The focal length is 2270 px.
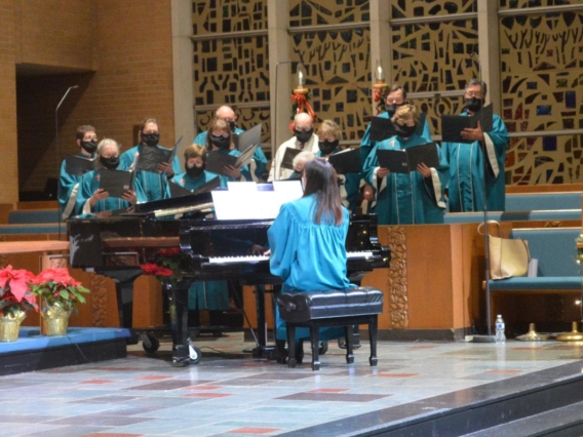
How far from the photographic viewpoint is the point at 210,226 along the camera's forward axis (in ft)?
48.1

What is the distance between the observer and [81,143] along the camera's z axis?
20.3 metres

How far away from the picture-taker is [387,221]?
19.7m

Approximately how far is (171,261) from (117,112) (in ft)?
52.5

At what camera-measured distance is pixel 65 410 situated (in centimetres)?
1155

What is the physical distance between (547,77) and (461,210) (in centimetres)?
701

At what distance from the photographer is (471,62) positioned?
27.8 metres

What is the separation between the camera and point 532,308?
18.7 metres

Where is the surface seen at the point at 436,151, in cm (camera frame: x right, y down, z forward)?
(116, -54, 1814)

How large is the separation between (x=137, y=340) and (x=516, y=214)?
3824 mm

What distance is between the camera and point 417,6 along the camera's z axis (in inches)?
1120

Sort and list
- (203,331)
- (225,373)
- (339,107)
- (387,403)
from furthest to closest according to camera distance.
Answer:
(339,107) → (203,331) → (225,373) → (387,403)

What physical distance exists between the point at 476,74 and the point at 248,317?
9964 millimetres

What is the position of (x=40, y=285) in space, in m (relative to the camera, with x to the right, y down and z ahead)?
(-1.67, 0.45, 15.12)

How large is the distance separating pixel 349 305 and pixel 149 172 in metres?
6.96

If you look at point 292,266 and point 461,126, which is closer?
point 292,266

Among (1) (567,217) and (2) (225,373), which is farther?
(1) (567,217)

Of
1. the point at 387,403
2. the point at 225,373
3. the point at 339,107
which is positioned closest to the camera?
the point at 387,403

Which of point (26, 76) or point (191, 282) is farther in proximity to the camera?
point (26, 76)

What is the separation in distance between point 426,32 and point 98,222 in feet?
44.0

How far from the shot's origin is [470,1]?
91.1ft

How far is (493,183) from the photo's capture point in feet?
65.4

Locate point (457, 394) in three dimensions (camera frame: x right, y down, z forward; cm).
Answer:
(85, 91, 1165)
